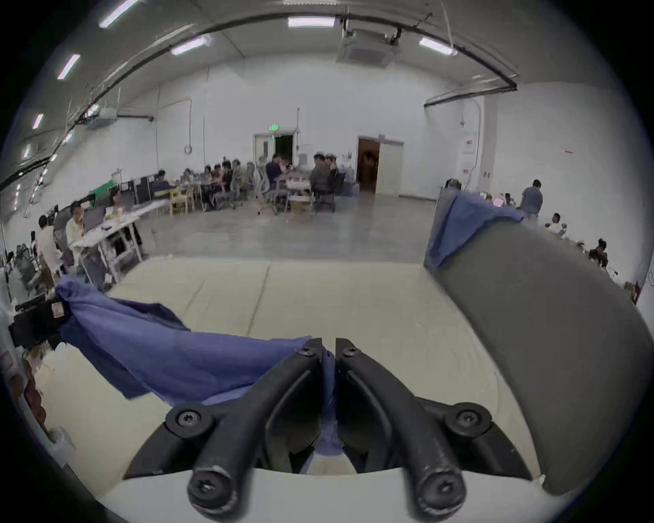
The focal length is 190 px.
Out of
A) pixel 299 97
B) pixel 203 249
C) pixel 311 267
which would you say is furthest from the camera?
pixel 299 97

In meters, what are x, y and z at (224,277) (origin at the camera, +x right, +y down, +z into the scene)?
(-0.537, 0.084, 0.929)

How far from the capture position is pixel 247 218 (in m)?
3.620

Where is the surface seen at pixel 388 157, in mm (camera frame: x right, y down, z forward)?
(2203, -3702, 6052)

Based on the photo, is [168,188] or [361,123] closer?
[168,188]

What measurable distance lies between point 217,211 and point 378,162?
5.418m

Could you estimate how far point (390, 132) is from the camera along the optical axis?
557.5cm

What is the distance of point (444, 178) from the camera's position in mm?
6280

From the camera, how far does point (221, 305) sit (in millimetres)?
746

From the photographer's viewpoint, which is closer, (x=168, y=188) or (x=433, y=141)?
(x=168, y=188)

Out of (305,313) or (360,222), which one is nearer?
(305,313)

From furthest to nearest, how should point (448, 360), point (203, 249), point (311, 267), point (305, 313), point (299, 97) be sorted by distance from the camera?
point (299, 97) > point (203, 249) > point (311, 267) > point (305, 313) > point (448, 360)

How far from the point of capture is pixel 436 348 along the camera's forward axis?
592mm

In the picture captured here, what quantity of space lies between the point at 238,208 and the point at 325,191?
7.149 ft

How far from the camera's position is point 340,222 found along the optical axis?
11.915 ft

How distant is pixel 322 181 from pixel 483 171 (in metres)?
5.985

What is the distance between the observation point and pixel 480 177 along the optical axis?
498.9 cm

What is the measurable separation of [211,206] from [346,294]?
4.675 m

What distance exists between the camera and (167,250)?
2.348m

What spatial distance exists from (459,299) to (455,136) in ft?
26.554

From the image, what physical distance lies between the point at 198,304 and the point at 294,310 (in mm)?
443

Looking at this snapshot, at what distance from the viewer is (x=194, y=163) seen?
5639 mm

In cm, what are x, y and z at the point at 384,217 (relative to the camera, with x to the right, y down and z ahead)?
(131.2, -101.4, 420.3)
